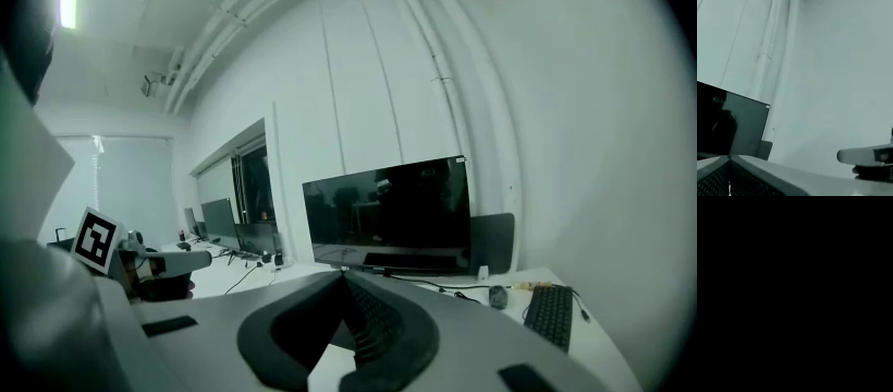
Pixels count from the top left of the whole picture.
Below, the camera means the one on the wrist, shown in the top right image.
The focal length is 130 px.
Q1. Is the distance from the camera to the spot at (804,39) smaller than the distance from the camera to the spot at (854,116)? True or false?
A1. false

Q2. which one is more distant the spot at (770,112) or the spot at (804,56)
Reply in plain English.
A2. I'd go with the spot at (804,56).

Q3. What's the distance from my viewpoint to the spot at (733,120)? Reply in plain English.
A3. Roughly 561 mm.

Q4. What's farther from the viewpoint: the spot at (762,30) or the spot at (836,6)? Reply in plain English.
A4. The spot at (836,6), I'd say.

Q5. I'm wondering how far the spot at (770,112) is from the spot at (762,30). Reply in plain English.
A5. ~631 mm

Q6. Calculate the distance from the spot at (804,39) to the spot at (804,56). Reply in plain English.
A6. 196 mm

